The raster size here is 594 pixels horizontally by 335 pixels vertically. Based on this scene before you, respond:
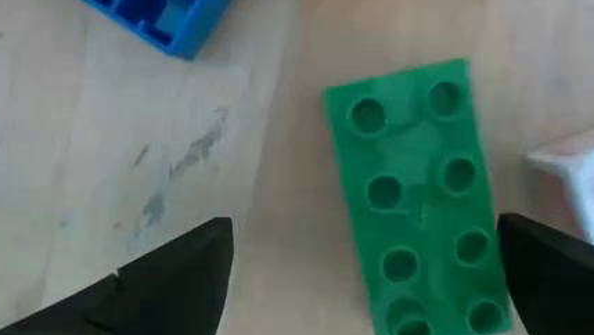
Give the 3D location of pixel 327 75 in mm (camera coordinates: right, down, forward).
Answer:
(8, -23, 110)

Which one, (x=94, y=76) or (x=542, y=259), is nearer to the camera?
(x=542, y=259)

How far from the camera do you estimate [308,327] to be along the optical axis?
120mm

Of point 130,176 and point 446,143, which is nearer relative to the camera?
point 446,143

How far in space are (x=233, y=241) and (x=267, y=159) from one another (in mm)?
22

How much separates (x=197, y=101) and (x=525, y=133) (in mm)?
84

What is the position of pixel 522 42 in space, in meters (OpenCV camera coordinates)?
(0.057, -0.032, 0.109)

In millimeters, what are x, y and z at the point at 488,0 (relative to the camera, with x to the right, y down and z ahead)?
(47, -41, 107)

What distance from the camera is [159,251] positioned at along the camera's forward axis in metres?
0.087

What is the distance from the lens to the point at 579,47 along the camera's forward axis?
10.9cm

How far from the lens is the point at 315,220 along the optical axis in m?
0.115

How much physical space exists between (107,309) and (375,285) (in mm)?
53

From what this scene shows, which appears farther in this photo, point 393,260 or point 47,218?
point 47,218

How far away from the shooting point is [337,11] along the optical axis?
10.7 cm

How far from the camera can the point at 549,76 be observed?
4.32 inches

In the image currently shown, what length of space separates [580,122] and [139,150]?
113 mm

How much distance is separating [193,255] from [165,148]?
3.7 centimetres

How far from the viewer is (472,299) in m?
0.095

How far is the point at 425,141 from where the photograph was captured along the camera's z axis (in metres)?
0.090

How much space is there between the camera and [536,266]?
8.7 cm

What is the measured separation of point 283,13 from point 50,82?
0.192 feet
